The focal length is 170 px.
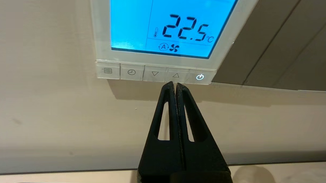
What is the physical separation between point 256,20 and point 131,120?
0.15 meters

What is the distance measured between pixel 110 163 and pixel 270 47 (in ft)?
0.92

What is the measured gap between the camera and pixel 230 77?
5.49 inches

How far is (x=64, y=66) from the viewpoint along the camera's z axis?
0.13 m

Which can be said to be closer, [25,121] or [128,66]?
[128,66]

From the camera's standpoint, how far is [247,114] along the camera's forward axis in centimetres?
21.6

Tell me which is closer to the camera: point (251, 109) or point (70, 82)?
point (70, 82)

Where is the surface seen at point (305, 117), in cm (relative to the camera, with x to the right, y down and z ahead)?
(19.1, 3.4, 23.4)

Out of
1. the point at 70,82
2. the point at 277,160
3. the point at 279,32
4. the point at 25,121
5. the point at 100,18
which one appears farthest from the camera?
the point at 277,160

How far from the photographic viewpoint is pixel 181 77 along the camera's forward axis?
131 mm

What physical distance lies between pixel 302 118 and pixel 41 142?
346mm

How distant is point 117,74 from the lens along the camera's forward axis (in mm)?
122

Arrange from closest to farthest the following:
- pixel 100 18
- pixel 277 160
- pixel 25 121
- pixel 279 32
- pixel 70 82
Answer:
pixel 100 18
pixel 279 32
pixel 70 82
pixel 25 121
pixel 277 160

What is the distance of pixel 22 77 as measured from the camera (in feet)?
0.45

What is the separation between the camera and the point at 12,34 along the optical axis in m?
0.11

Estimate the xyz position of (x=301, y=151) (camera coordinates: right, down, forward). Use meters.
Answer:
(0.267, 0.116, 0.335)

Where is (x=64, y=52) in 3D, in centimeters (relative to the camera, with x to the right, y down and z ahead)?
(-7.1, -2.8, 12.4)

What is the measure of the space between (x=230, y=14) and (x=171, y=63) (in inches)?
1.81

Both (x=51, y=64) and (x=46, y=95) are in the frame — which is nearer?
(x=51, y=64)

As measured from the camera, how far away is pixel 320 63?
0.14 metres

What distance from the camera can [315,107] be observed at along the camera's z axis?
8.57 inches

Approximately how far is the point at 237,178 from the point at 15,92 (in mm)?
312

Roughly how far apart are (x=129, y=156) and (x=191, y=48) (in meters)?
0.22
